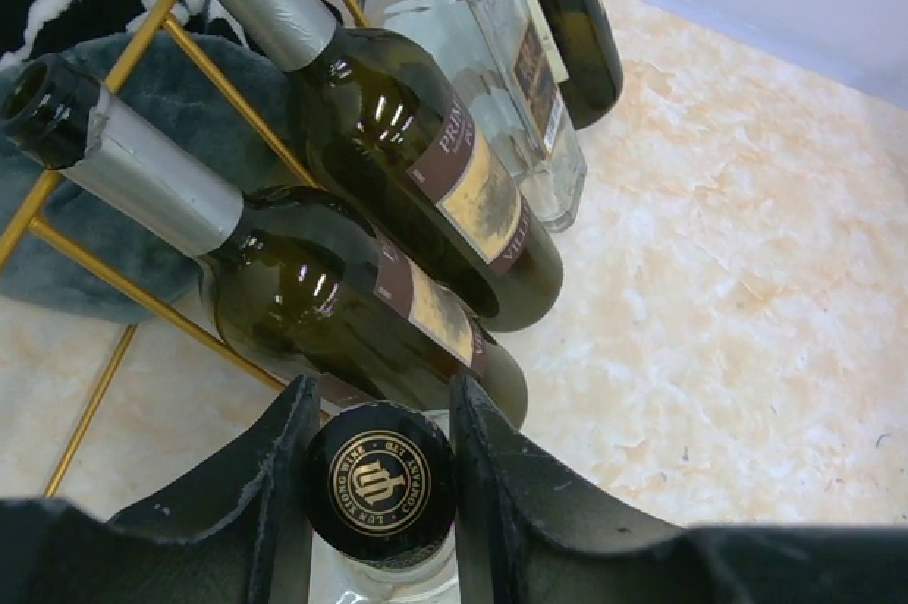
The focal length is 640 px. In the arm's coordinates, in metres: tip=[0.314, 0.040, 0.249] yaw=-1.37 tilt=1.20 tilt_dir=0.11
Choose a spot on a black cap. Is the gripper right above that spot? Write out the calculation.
Black cap: at (380, 468)
Spot straight below the gripper: (290, 469)
Offset right in the picture ≈ -0.008 m, ignoring height (the point only appears right of the landing spot because of the viewpoint)
Offset up in the picture ≈ -0.019 m
Picture right, in the arm's axes = (cos(yaw), sin(yaw)) = (cos(-1.37), sin(-1.37)) = (0.199, -0.980)
Picture up, in the arm's axes = (-sin(yaw), cos(yaw)) = (0.980, 0.199)
Move = offset right × picture right + offset up × picture up = -0.008 × (0.199, -0.980) + (-0.019) × (0.980, 0.199) = (-0.020, 0.004) m
New position = tip + move = (0.314, 0.040) + (-0.020, 0.004) = (0.294, 0.044) m
Distance to move = √((-0.020)² + 0.004²) = 0.02040 m
Lined up (within 0.02 m)? 0.02040 ≥ 0.02, so no
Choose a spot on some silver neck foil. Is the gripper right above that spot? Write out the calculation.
Silver neck foil: at (138, 172)
Spot straight below the gripper: (290, 469)
Offset right in the picture ≈ -0.067 m
Offset up in the picture ≈ 0.069 m
Picture right, in the arm's axes = (cos(yaw), sin(yaw)) = (cos(-1.37), sin(-1.37)) = (0.199, -0.980)
Picture up, in the arm's axes = (-sin(yaw), cos(yaw)) = (0.980, 0.199)
Move = offset right × picture right + offset up × picture up = -0.067 × (0.199, -0.980) + 0.069 × (0.980, 0.199) = (0.054, 0.079) m
New position = tip + move = (0.314, 0.040) + (0.054, 0.079) = (0.368, 0.119) m
Distance to move = √(0.054² + 0.079²) = 0.096 m
Lined up (within 0.02 m)? 0.096 ≥ 0.02, so no
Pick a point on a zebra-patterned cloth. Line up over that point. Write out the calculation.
Zebra-patterned cloth: at (22, 9)
Spot straight below the gripper: (290, 469)
Offset right in the picture ≈ -0.162 m
Offset up in the picture ≈ 0.233 m
Picture right, in the arm's axes = (cos(yaw), sin(yaw)) = (cos(-1.37), sin(-1.37)) = (0.199, -0.980)
Picture up, in the arm's axes = (-sin(yaw), cos(yaw)) = (0.980, 0.199)
Move = offset right × picture right + offset up × picture up = -0.162 × (0.199, -0.980) + 0.233 × (0.980, 0.199) = (0.196, 0.205) m
New position = tip + move = (0.314, 0.040) + (0.196, 0.205) = (0.510, 0.245) m
Distance to move = √(0.196² + 0.205²) = 0.284 m
Lined up already (within 0.02 m)? 0.284 ≥ 0.02, so no
